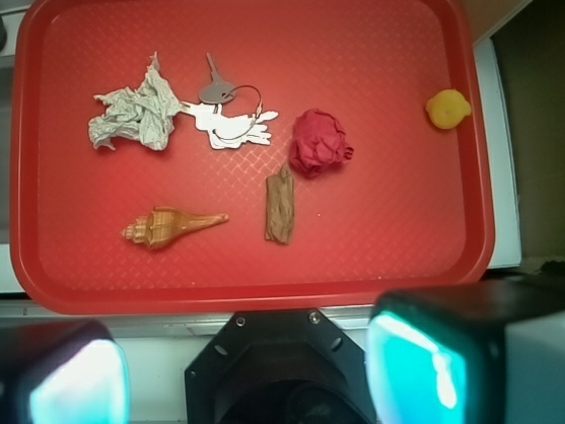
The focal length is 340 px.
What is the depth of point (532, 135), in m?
0.271
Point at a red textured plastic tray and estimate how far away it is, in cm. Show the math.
Pixel: (246, 299)
Edge pixels: (11, 146), (483, 137)
Size in pixels = sqrt((483 - 11)^2 + (146 - 137)^2) = 472 px
True size: about 39.1 cm
Distance from the camera = focal length * true size / size in pixels = 340 * 39.1 / 472 = 28.2 cm
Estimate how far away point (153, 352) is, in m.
0.273
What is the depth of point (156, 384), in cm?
27.1
